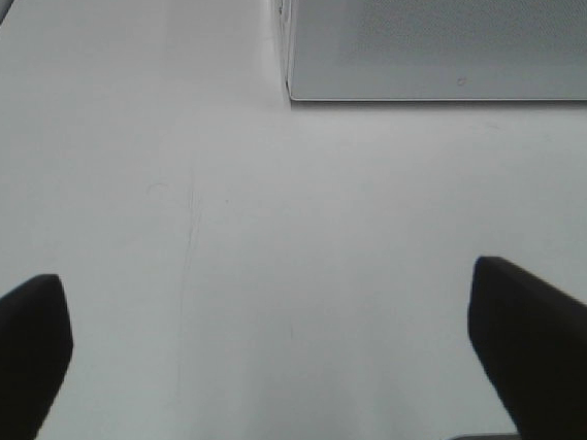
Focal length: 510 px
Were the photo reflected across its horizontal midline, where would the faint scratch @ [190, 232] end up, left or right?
Left.
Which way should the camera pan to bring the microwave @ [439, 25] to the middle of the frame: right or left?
Right.
